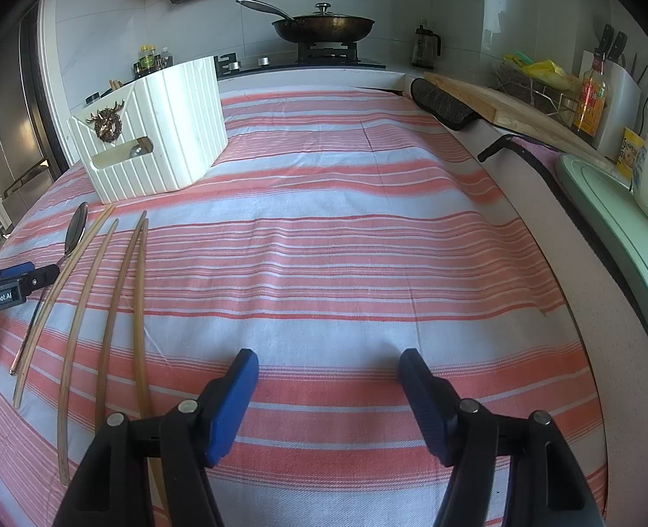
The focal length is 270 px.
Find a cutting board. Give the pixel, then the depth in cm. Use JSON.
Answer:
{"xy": [506, 103], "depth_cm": 24.8}

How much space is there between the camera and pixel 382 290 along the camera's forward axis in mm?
142

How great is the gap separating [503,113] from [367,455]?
0.29m

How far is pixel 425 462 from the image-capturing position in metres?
0.08

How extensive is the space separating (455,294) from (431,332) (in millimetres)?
30

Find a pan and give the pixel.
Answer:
(323, 25)

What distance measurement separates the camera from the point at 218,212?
0.651 feet

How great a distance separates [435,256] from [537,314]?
7.5 cm

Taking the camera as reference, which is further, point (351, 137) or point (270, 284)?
point (351, 137)

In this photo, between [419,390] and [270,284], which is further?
[270,284]

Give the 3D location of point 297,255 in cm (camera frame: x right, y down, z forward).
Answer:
(-1.6, -0.5, 16.3)

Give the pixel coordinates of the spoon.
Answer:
[75,231]

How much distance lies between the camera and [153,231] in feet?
0.62

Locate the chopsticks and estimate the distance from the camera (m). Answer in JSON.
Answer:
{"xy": [110, 312], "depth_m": 0.135}

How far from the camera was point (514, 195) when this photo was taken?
0.578 feet

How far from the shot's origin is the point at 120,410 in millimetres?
94

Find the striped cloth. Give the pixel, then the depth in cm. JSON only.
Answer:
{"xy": [354, 242], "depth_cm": 16.8}

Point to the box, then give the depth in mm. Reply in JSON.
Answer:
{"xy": [158, 133], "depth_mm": 186}

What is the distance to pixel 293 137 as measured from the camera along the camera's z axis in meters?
0.29

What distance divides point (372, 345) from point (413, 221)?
98 millimetres

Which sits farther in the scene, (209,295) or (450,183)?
(450,183)

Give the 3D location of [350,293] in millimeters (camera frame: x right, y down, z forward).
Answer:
(14, 16, 142)

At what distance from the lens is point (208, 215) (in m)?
0.20
